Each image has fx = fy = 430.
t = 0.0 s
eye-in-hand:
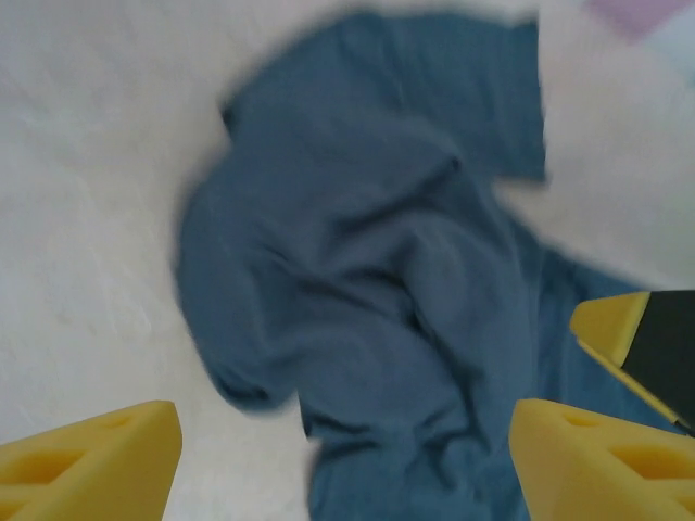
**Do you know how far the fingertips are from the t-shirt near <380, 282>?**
21.7 centimeters

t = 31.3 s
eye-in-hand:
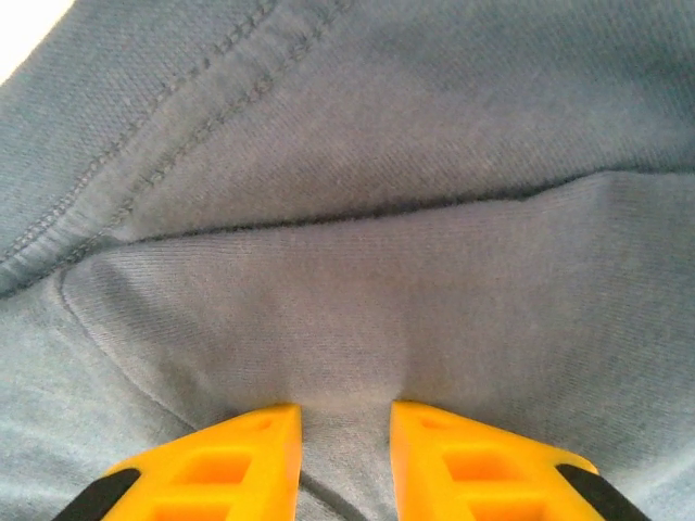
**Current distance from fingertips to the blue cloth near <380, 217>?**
4.7 centimeters

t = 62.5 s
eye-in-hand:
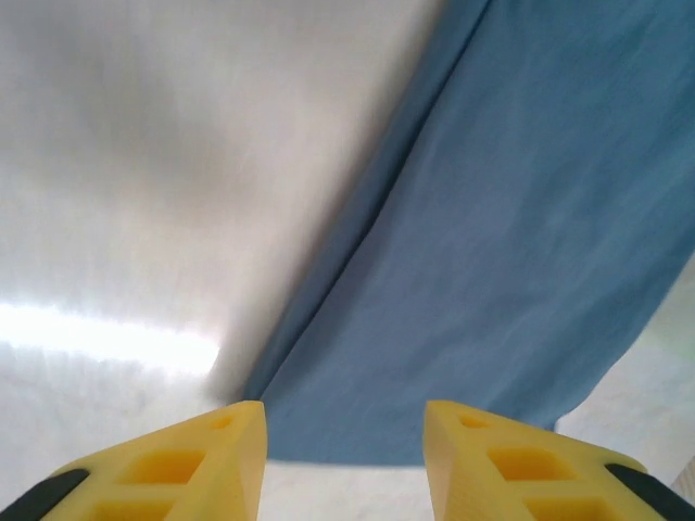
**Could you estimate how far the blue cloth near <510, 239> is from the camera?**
19.4 centimeters

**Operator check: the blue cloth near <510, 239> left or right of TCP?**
right

